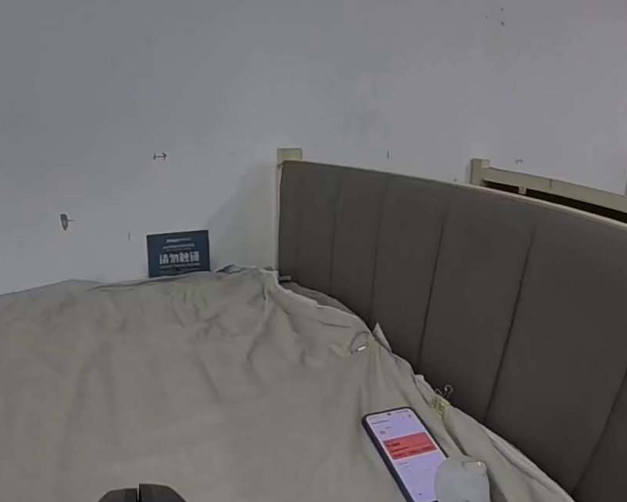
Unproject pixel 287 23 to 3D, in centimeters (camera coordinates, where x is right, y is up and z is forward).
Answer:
(-3.0, 66.2, 121.5)

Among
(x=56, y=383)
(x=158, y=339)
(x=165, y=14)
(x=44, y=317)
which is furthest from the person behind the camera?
(x=165, y=14)

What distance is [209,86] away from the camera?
3.764 ft

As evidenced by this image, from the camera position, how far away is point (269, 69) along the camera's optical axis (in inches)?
47.93

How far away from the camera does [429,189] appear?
67.6 centimetres

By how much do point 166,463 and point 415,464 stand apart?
11.84 inches

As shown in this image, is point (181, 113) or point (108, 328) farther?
point (181, 113)

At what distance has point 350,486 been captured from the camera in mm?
461

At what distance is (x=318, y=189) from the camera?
995 millimetres

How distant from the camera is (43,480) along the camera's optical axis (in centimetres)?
38.4

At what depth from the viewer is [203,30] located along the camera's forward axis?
1.107m

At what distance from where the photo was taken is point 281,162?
1.191 m

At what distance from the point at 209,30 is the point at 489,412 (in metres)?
1.100

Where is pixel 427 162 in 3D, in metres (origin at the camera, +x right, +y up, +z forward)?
(0.414, 0.306, 1.555)

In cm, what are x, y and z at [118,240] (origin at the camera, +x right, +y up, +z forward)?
(-52.2, 3.5, 111.3)

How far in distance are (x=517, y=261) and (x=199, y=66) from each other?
37.55 inches

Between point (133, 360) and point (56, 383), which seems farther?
point (133, 360)

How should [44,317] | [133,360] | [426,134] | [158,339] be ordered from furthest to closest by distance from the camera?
[426,134] → [44,317] → [158,339] → [133,360]

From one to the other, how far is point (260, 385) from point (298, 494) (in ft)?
0.716

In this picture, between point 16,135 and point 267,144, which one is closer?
point 16,135

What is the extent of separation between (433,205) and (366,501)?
1.358ft

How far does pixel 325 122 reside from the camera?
1.334 m

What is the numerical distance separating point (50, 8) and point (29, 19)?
59mm
